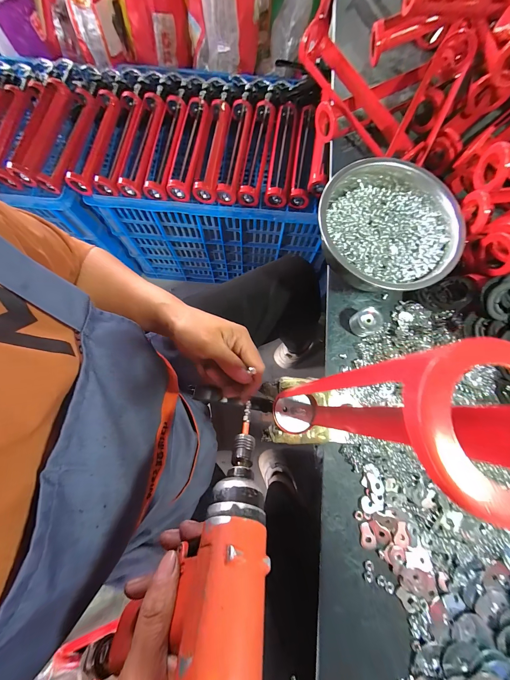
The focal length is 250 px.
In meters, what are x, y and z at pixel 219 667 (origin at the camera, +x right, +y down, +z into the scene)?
(-0.016, 0.146, 0.111)

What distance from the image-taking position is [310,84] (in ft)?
1.937

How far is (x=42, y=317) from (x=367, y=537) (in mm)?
420

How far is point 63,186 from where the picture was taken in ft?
1.946

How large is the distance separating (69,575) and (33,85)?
3.177 feet

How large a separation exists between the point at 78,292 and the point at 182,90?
0.709m

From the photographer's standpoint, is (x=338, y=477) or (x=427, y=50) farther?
(x=427, y=50)

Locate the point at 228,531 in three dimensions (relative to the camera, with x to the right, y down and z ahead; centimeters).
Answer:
(-1.6, 11.5, 15.1)

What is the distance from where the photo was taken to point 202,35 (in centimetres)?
67.7

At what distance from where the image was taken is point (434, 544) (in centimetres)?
30.9

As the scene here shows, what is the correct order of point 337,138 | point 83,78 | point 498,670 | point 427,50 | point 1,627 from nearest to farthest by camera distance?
point 1,627 → point 498,670 → point 337,138 → point 427,50 → point 83,78

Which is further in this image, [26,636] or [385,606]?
[385,606]

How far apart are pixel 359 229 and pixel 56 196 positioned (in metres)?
0.700

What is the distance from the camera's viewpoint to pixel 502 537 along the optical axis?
0.294 meters

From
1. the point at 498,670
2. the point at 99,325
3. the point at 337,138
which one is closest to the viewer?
the point at 99,325

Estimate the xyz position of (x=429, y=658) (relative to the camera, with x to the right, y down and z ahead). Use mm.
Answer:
(199, 362, 285)

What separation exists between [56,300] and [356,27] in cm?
75.0

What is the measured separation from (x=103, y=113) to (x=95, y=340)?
735 mm

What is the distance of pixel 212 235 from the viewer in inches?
28.74

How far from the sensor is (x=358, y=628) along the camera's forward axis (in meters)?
0.295

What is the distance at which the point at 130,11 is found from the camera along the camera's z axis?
0.648 metres

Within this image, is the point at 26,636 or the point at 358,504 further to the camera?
the point at 358,504

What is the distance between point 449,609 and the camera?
294 mm
